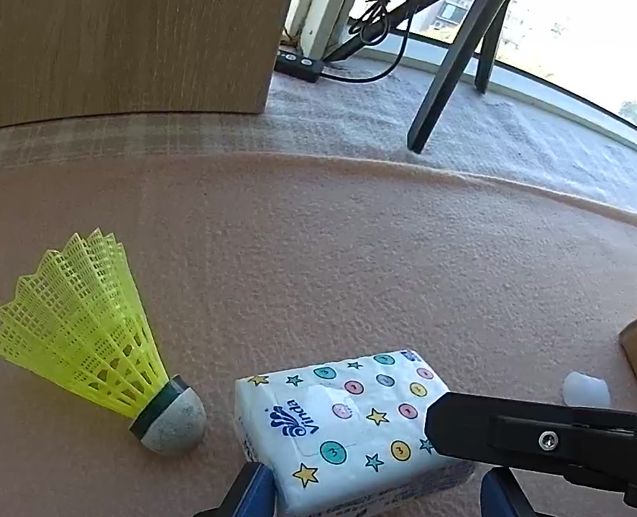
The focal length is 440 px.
Q1. what is distance of the point at column 462, row 263 to the camera
A rough figure will do.
A1. 0.25 m

Q2. what is distance of the point at column 326, row 508 to the camera
A rough figure will do.
A2. 0.11 m

Q3. what is distance of the point at column 209, row 12 to the camera
A rough figure will do.
A3. 0.24 m

